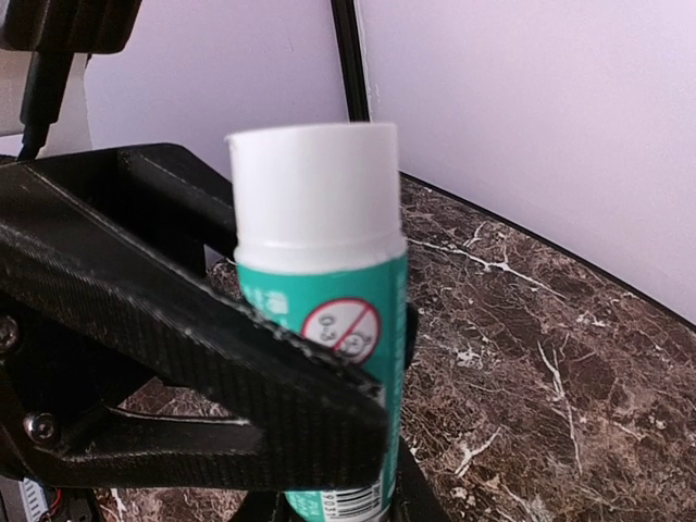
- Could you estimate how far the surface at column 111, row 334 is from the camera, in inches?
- 1.6 inches
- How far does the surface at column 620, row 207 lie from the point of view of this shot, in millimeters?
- 408 millimeters
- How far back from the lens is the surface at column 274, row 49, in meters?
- 0.536 meters
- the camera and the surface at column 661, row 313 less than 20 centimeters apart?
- no
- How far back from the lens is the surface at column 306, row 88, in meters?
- 0.615 meters
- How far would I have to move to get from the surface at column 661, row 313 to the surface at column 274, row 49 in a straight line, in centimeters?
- 71.8 centimeters
